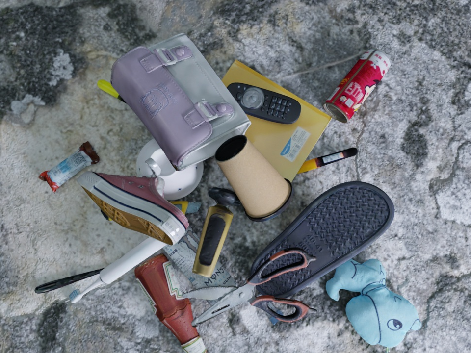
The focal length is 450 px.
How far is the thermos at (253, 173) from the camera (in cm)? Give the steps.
Edge pixels: (230, 138), (275, 216)
Actual size across the line of sight: about 14.5 cm
Apparent size = sqrt((275 - 230)^2 + (216 - 138)^2) = 90 px
Distance from the camera = focal length * actual size / apparent size = 450 * 14.5 / 90 = 72.5 cm
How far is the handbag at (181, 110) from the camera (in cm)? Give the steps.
Edge pixels: (135, 48), (213, 155)
Actual size across the line of sight: about 21.6 cm
Apparent size = sqrt((213 - 135)^2 + (155 - 48)^2) = 132 px
Distance from the camera = focal length * actual size / apparent size = 450 * 21.6 / 132 = 73.6 cm
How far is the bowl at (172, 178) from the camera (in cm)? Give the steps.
Edge pixels: (137, 158), (197, 186)
Actual size across the line of sight: about 11.3 cm
Apparent size = sqrt((197 - 137)^2 + (186 - 158)^2) = 66 px
Distance from the camera = focal length * actual size / apparent size = 450 * 11.3 / 66 = 77.0 cm
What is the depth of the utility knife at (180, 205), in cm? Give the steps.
Edge pixels: (105, 216), (200, 207)
Actual size across the line of sight: about 16.5 cm
Apparent size = sqrt((200 - 105)^2 + (216 - 207)^2) = 95 px
Distance from the camera = focal length * actual size / apparent size = 450 * 16.5 / 95 = 78.2 cm
